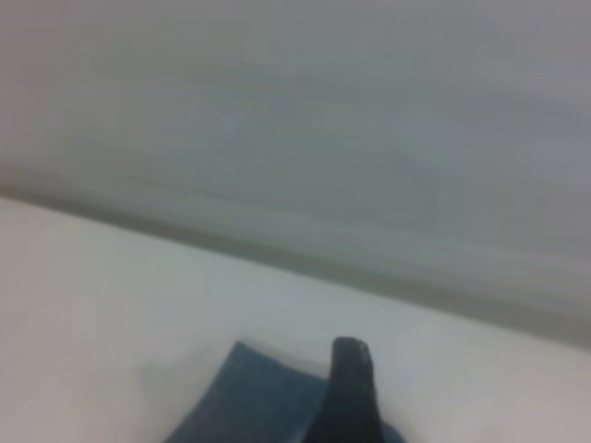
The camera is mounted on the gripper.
Pixel (107, 179) is at a depth of 32in.
Seen from the camera, pixel (510, 156) lies at a depth of 19in.
Pixel (214, 368) lies at roughly 26in from the camera.
